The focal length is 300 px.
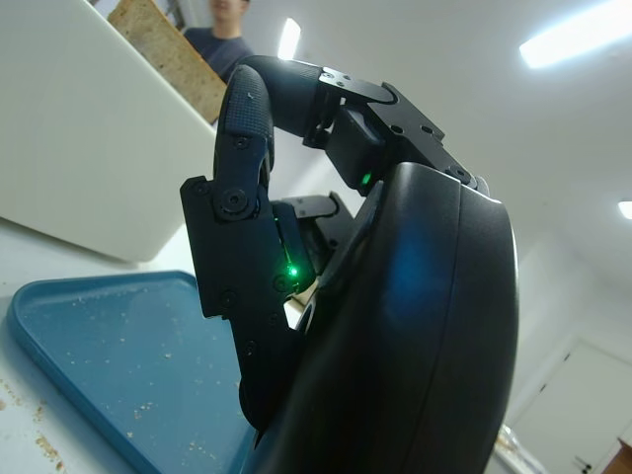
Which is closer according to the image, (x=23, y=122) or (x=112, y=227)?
(x=23, y=122)

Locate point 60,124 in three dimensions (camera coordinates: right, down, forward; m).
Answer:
(-0.161, -0.070, 0.192)

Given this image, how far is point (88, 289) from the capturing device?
21.0 cm

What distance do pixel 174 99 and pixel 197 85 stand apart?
0.06m

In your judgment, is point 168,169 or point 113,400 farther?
point 168,169

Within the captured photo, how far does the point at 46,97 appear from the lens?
18.0 centimetres

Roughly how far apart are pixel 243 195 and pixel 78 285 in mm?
190

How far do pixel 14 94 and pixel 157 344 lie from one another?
183 mm

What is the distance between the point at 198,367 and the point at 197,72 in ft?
0.85

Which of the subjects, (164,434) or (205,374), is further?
(205,374)

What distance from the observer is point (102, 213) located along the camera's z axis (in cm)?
24.3

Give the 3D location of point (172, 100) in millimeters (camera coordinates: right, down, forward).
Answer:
(-105, -103, 232)

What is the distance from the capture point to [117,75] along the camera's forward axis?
0.651 ft

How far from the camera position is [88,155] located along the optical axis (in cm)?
21.3

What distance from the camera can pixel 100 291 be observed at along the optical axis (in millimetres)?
220

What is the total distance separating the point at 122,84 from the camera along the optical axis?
0.667ft

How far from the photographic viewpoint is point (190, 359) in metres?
0.23

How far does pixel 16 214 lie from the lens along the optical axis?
0.661 feet

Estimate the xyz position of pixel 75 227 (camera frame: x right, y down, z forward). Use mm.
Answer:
(-184, -3, 235)

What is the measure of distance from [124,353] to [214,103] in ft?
0.76

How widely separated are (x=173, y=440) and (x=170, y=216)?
7.62 inches
